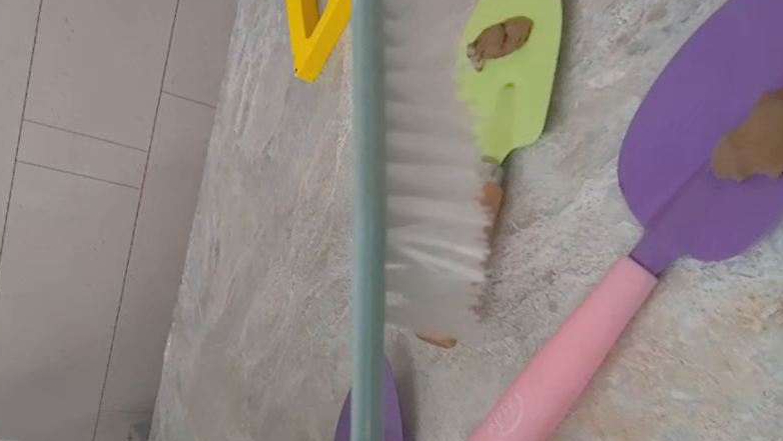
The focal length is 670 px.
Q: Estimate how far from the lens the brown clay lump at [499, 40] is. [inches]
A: 13.8 inches.
